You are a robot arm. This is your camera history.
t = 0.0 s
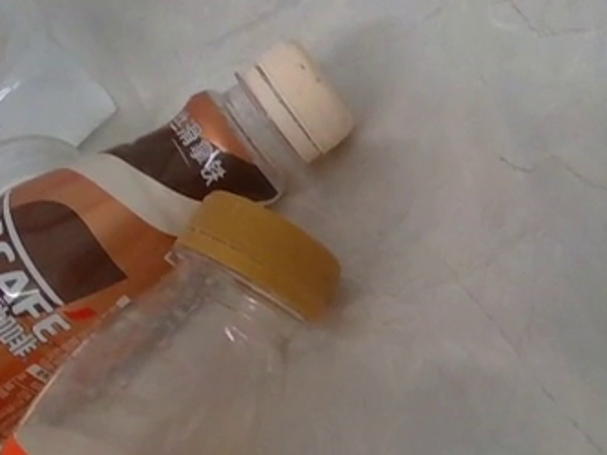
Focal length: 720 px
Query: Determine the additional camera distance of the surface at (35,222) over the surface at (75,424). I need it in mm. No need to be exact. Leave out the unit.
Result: 33
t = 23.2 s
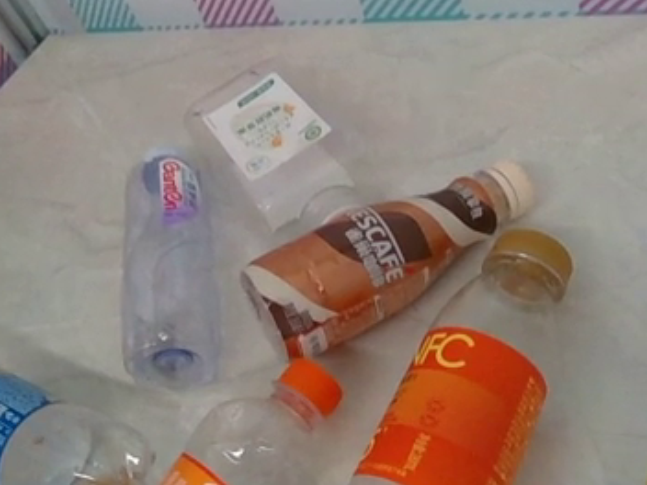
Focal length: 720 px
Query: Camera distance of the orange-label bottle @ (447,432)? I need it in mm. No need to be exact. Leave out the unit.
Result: 288
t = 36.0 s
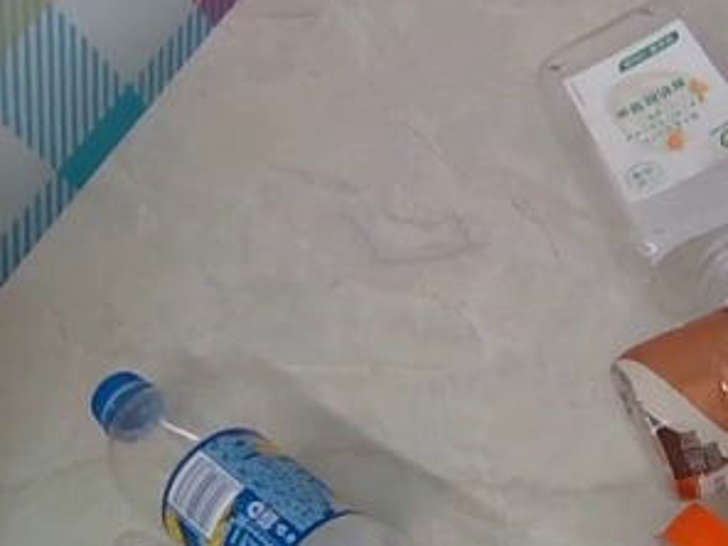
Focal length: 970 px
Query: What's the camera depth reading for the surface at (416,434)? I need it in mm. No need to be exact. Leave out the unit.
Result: 437
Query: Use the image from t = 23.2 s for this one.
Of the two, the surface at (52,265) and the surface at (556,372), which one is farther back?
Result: surface at (52,265)
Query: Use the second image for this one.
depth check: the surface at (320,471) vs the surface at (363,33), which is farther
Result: surface at (363,33)
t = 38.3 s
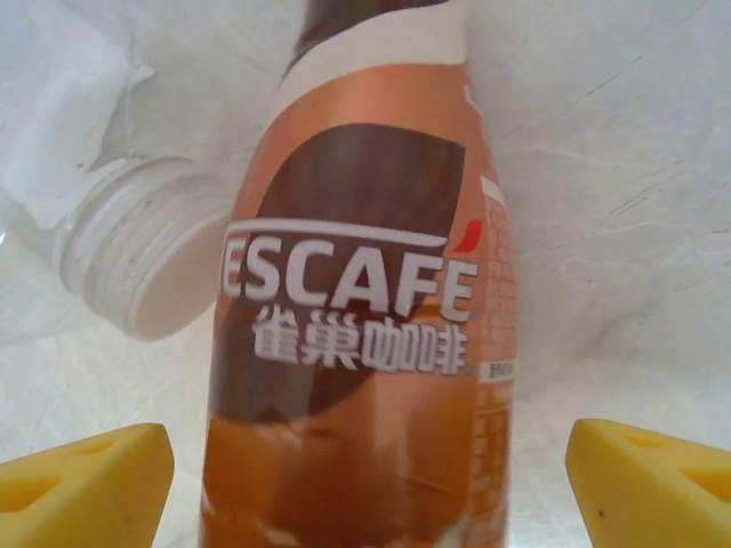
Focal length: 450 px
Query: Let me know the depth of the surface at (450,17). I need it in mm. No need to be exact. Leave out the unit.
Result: 81
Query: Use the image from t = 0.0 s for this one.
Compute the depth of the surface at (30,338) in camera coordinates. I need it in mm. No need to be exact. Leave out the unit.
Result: 194
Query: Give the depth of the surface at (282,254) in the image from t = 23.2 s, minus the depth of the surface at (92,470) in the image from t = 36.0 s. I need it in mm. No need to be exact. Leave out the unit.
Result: -152
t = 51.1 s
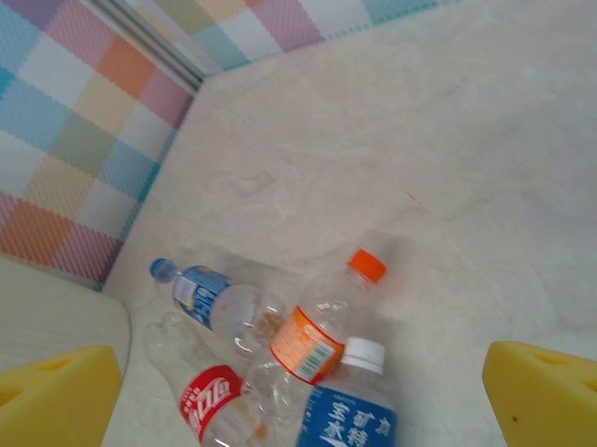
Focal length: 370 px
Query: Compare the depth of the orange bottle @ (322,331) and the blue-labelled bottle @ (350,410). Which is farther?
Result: orange bottle
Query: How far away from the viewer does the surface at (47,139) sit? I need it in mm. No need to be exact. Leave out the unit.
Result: 612
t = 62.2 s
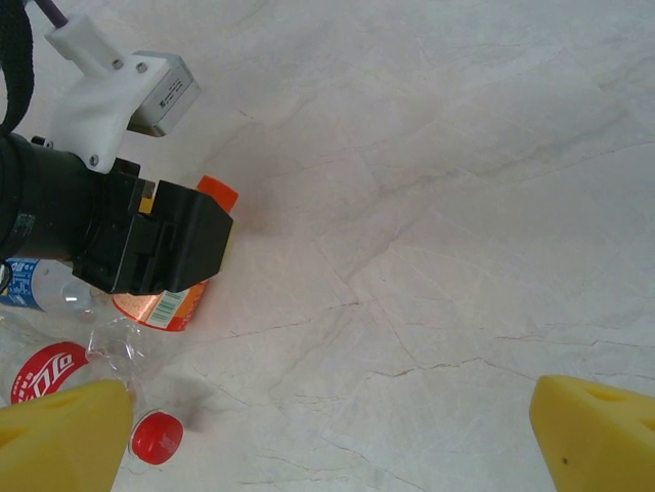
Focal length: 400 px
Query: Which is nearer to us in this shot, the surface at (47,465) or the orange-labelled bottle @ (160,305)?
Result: surface at (47,465)
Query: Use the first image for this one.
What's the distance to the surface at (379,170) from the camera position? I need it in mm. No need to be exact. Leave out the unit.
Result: 206
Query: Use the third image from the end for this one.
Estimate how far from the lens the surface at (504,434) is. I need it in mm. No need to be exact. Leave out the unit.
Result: 75
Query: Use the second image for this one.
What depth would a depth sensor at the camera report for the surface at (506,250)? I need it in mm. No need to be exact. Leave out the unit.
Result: 357
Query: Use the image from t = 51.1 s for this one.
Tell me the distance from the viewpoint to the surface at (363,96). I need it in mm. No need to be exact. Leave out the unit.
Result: 443
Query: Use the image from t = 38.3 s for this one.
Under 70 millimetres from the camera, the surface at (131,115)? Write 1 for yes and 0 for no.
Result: 0
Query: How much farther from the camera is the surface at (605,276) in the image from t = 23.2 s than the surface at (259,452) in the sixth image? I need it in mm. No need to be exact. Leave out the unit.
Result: 110
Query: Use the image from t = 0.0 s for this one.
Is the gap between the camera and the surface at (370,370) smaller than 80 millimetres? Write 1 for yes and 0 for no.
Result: 0
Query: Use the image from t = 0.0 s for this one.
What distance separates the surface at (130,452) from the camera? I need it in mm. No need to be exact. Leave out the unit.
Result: 156
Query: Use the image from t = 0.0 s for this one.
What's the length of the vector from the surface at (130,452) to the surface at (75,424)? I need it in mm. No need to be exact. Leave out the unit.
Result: 15
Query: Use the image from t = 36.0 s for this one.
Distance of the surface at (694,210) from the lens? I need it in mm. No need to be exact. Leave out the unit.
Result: 370
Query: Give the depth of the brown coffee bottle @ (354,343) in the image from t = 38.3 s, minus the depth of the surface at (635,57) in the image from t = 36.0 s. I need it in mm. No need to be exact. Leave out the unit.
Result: -363
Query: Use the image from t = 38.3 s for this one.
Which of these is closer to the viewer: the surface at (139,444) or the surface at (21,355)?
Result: surface at (139,444)
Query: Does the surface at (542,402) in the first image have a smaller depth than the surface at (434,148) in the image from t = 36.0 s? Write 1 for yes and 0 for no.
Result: 1
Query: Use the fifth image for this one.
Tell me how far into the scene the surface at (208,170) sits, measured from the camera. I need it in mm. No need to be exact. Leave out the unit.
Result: 588
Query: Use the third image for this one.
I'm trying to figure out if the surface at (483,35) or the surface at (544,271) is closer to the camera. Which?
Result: surface at (544,271)
